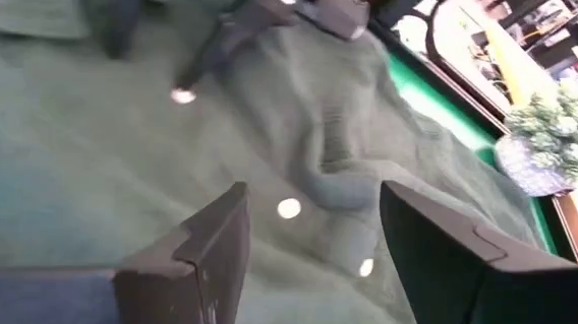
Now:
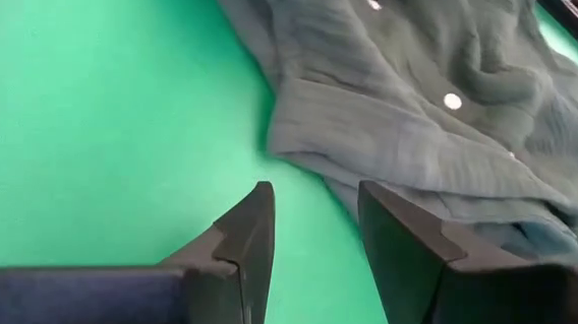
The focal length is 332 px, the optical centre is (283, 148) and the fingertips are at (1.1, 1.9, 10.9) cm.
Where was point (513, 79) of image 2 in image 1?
[354, 182]
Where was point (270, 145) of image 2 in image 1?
out of view
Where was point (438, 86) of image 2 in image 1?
[270, 192]
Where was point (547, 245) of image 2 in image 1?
out of view
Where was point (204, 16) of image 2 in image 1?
out of view
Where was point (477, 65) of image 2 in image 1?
[317, 164]
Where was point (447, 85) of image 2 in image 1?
[283, 189]
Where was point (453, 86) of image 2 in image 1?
[291, 189]
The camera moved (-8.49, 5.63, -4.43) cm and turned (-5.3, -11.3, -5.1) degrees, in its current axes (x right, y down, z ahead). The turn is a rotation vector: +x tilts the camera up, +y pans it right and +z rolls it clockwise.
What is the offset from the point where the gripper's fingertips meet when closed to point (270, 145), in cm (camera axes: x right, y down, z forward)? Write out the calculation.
Match in image 1: out of view, so can't triangulate
Depth ~ 16.8 cm
Right of the camera = (x - centre x) * depth / focal length = (270 - 283) * 16.8 / 332 = -0.7 cm
Down from the camera = (y - centre y) * depth / focal length = (145 - 148) * 16.8 / 332 = -0.2 cm
From the fingertips = (right, down, depth) - fingertips = (-0.7, -0.2, 16.8) - (1.1, 1.9, 10.9) = (-1.8, -2.1, 5.9) cm
Between the fingers? no
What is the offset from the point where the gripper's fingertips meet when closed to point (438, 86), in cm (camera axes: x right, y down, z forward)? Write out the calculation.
Match in image 1: (270, 192)
Lens distortion: small
Without the rotation = (270, 192) rotated by (5.3, 11.3, 5.1) degrees = (333, 163)
Disparity in x = 333 - 438 = -105 px
Pixels from centre = 333 - 283 = 50 px
Depth = (focal length * move right - pixels from centre * move ahead) / disparity = (332 * (-8.49) - 50 * (-4.43)) / (-105) = (-2818.68 - (-221.5)) / (-105) = -2597.18 / (-105) = 24.7 cm
Right of the camera = (x - centre x) * depth / focal length = (438 - 283) * 24.7 / 332 = 11.5 cm
Down from the camera = (y - centre y) * depth / focal length = (86 - 148) * 24.7 / 332 = -4.6 cm
From the fingertips = (right, down, depth) - fingertips = (11.5, -4.6, 24.7) - (1.1, 1.9, 10.9) = (10.4, -6.5, 13.8) cm
Between the fingers? no
